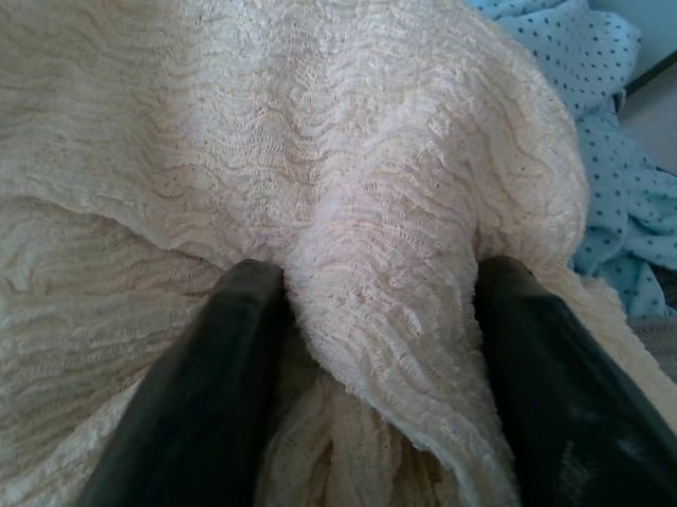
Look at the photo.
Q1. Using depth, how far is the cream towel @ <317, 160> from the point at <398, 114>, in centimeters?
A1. Close to 2.0cm.

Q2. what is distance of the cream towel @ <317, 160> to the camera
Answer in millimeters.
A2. About 94mm.

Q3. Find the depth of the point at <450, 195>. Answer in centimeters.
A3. It's roughly 8.1cm from the lens.

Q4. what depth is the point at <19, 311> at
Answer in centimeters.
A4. I'd say 7.4cm.

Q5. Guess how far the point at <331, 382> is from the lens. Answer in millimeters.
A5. Looks like 71mm.

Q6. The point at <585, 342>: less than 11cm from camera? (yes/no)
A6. yes

